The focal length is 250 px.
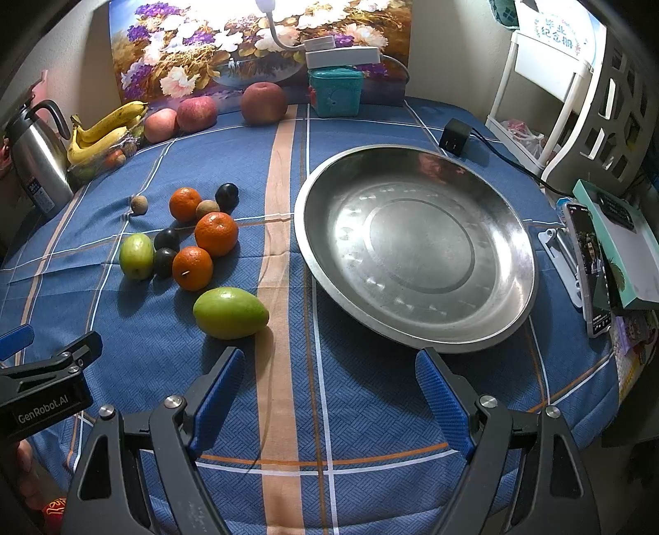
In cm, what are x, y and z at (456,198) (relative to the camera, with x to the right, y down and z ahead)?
(14.9, -9.8, 25.4)

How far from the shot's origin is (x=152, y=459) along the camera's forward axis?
4.81 inches

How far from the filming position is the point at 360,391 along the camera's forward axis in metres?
0.162

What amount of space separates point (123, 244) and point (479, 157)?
19.48 inches

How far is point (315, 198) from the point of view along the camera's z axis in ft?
0.718

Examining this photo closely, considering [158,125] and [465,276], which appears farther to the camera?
[158,125]

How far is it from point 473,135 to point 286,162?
35.7 centimetres

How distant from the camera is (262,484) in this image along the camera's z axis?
125 millimetres

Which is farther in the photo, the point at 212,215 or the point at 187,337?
the point at 212,215

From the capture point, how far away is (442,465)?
5.13 inches

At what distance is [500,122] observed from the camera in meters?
0.417

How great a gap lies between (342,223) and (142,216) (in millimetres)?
243

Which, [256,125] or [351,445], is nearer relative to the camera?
[351,445]

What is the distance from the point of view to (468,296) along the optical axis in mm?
199

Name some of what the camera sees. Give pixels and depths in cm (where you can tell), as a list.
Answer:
- steel thermos jug [37,161]
- table [371,432]: 14.7 cm
- round steel tray [416,247]: 22.4 cm
- flower painting [206,54]
- teal box [336,93]: 31.5 cm

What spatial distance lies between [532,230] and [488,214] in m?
0.093

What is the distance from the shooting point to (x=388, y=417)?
5.99 inches

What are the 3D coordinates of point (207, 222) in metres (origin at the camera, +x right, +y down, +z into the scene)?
(-0.102, -0.051, 0.192)
